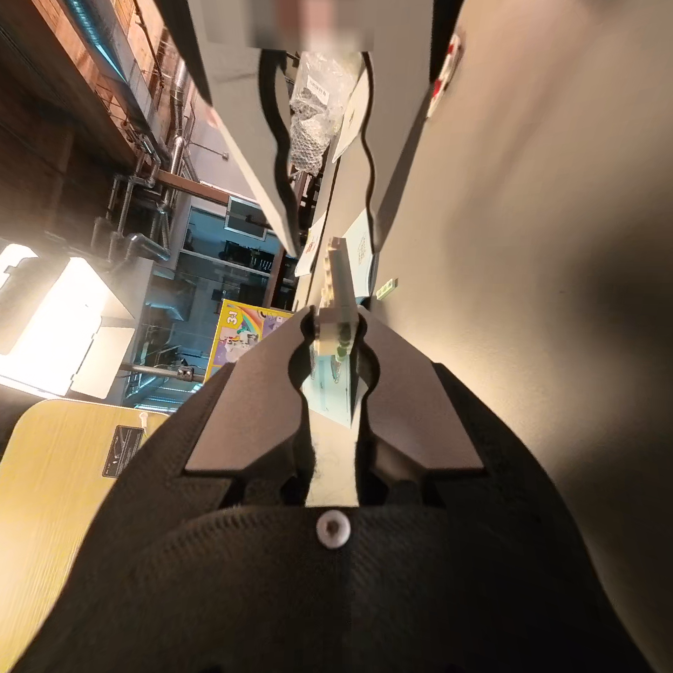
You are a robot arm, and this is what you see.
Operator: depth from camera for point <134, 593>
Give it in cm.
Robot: 4.3
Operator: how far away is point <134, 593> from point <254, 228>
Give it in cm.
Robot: 236.0
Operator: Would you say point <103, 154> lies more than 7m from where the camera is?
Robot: no
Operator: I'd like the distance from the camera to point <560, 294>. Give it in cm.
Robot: 10.4
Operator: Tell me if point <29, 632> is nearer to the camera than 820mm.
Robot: yes
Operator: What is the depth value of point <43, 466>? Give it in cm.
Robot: 39.5
